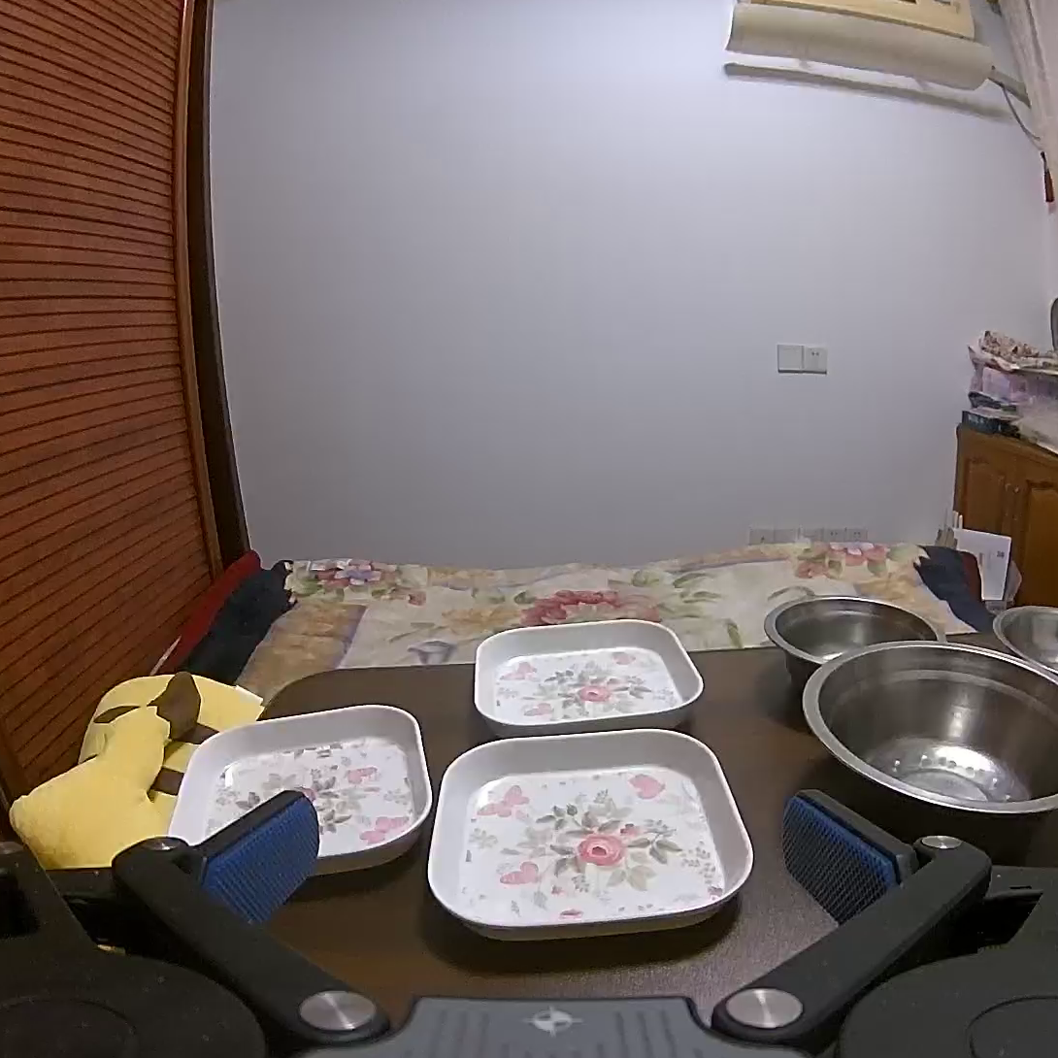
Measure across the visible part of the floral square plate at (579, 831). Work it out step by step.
Actual size ≈ 15.2 cm
Opposite edges: (431, 845), (742, 822)
Size in pixels = sqrt((742 - 431)^2 + (845 - 822)^2) = 312 px
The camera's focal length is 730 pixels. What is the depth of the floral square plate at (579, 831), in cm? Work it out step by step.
Depth = focal length * actual size / size in pixels = 730 * 15.2 / 312 = 35.6 cm
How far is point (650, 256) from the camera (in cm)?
199.7
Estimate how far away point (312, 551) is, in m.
2.374
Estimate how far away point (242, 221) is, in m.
1.931
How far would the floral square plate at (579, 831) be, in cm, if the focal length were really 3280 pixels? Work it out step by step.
Depth = focal length * actual size / size in pixels = 3280 * 15.2 / 312 = 159.8 cm
